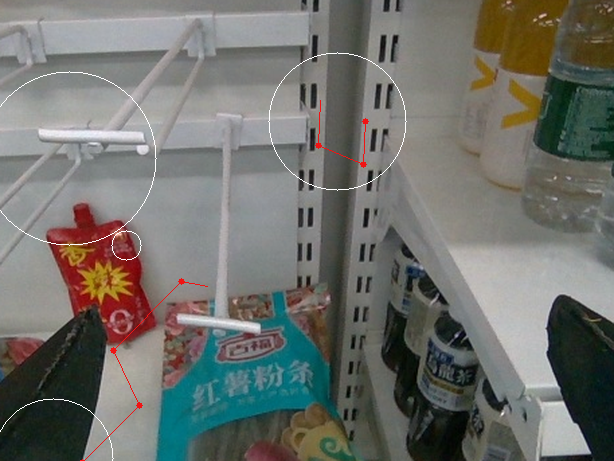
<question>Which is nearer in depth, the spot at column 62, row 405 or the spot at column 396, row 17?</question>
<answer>the spot at column 62, row 405</answer>
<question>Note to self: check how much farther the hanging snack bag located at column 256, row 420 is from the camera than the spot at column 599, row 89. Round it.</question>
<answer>14 centimetres</answer>
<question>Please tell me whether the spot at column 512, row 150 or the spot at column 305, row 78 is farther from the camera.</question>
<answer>the spot at column 305, row 78</answer>
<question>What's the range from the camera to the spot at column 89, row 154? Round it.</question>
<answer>51 centimetres</answer>
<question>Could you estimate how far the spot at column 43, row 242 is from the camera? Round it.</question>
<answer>59 centimetres</answer>
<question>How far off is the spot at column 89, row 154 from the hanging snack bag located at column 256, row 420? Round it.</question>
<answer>30 centimetres</answer>
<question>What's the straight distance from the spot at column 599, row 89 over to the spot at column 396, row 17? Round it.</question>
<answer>22 centimetres</answer>
